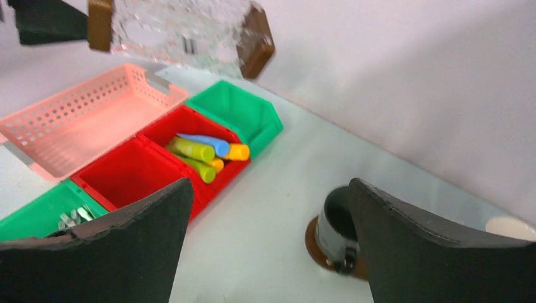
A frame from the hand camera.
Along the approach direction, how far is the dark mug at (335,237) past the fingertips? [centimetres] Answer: 6.1 cm or so.
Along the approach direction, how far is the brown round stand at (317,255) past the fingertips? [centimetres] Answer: 6.2 cm or so.
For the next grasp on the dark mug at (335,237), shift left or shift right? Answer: Going by the photo, right.
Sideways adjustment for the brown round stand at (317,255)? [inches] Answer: 2.9 in right to line up with the brown round stand at (317,255).
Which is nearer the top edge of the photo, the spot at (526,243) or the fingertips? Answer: The fingertips are nearer the top of the photo than the spot at (526,243).
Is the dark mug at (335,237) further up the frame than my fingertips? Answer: No.
